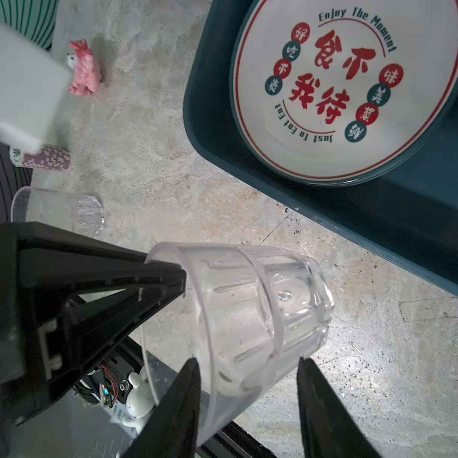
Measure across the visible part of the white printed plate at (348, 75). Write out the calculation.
Physical size ≈ 19.0 cm
Opposite edges: (231, 92), (456, 92)
Size in pixels = 456 − 231 = 225 px
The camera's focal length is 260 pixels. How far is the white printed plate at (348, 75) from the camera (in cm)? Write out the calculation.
Depth = focal length × physical size ÷ size in pixels = 260 × 19.0 ÷ 225 = 22.0 cm
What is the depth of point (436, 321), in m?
0.246
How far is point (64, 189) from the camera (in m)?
0.454
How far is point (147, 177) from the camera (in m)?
0.376
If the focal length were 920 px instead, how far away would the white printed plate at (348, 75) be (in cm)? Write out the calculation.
Depth = focal length × physical size ÷ size in pixels = 920 × 19.0 ÷ 225 = 77.7 cm
